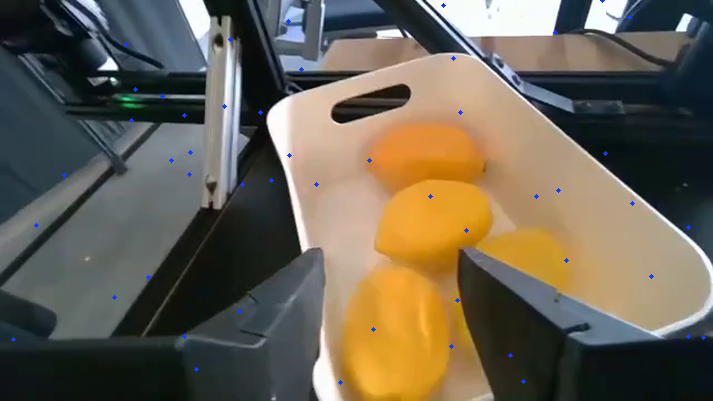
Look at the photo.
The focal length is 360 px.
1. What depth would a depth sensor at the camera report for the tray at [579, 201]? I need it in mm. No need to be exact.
The camera is 171 millimeters from the tray at [579, 201].
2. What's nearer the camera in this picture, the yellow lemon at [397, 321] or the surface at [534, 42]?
Closer: the yellow lemon at [397, 321]
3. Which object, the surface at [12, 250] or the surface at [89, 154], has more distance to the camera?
I'd go with the surface at [89, 154].
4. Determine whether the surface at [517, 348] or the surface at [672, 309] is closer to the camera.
The surface at [517, 348], by the look of it.
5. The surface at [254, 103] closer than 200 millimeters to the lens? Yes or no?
No.
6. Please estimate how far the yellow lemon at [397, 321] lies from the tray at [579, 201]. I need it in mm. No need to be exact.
About 103 millimeters.
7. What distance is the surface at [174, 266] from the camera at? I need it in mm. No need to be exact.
Close to 259 millimeters.
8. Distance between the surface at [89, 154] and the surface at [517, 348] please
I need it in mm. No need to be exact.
Just about 1767 millimeters.
